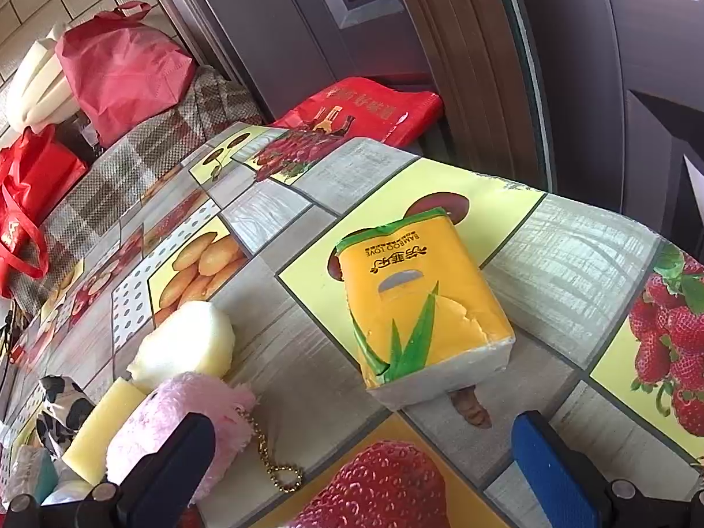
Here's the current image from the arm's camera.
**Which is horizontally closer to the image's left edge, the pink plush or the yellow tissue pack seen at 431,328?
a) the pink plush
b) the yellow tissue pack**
a

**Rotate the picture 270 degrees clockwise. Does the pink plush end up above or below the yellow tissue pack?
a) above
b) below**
b

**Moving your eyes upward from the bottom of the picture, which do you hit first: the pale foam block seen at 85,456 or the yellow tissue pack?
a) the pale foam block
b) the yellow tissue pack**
a

